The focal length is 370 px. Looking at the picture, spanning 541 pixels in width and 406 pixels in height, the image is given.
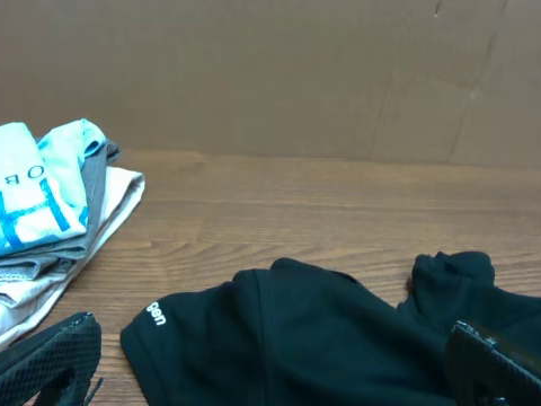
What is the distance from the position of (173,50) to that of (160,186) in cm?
19.6

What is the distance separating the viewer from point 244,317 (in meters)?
0.222

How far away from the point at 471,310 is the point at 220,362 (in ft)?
0.734

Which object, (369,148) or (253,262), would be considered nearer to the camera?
(253,262)

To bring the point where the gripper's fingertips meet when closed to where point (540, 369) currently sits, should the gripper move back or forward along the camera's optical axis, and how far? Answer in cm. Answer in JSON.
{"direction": "back", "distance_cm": 3.0}

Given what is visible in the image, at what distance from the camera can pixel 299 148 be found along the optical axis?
2.007 feet

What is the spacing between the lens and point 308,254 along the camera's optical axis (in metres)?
0.393

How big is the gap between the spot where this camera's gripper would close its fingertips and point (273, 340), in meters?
0.123

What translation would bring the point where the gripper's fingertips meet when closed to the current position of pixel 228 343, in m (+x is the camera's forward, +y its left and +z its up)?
(0.134, 0.027, -0.054)

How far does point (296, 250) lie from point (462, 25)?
41.2 cm

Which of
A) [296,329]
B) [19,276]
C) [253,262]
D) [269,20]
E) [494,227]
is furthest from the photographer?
[269,20]

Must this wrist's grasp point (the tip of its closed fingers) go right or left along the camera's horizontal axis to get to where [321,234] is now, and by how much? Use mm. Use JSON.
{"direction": "right", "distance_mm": 60}

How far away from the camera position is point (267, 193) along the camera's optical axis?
504 millimetres

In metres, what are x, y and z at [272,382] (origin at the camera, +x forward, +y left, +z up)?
(0.204, -0.001, -0.101)

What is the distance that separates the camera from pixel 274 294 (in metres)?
0.226

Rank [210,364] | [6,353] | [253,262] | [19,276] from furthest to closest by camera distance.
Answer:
[253,262] > [19,276] > [210,364] > [6,353]

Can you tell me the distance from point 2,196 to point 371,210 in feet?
1.299

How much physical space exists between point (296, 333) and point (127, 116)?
47.5cm

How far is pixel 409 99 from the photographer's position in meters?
0.574

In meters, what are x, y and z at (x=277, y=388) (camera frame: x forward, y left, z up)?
(0.204, -0.004, -0.104)

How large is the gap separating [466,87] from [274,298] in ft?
1.702

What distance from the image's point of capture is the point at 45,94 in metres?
0.546

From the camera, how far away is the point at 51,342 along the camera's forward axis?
76 millimetres

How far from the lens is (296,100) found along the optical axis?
1.864ft

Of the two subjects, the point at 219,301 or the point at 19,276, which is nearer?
the point at 219,301

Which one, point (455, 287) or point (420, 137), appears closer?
point (455, 287)

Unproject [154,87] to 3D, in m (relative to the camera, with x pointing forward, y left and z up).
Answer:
(0.547, 0.172, 0.172)
